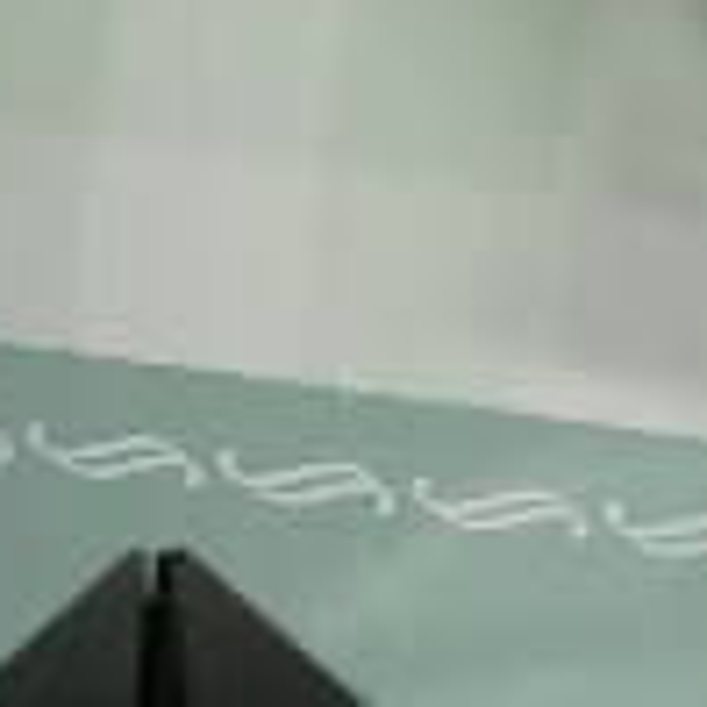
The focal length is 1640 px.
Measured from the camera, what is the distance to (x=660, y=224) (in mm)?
299

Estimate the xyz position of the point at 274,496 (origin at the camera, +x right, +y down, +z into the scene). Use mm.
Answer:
(-15, 27, 313)

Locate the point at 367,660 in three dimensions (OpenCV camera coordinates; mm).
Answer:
(2, 60, 326)

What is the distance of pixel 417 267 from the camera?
29.9cm

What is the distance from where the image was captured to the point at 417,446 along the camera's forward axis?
0.312 m

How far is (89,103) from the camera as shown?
284mm

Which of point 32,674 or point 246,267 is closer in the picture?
point 32,674

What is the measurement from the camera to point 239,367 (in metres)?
0.304

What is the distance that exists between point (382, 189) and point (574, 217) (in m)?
0.035

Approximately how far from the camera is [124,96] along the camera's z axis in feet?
0.931

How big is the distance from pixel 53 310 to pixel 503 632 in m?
0.108

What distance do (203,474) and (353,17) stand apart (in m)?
0.090

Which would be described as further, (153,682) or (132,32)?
(132,32)

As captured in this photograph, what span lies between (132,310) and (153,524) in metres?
0.043

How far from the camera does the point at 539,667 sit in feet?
1.086

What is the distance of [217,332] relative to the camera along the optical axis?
0.301 meters

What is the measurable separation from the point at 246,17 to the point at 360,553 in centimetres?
10.5

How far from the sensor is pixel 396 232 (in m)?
0.296

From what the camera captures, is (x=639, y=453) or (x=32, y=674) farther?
(x=639, y=453)

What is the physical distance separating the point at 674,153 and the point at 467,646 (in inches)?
4.09

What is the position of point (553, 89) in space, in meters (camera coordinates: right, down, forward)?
(0.034, -0.046, 0.289)
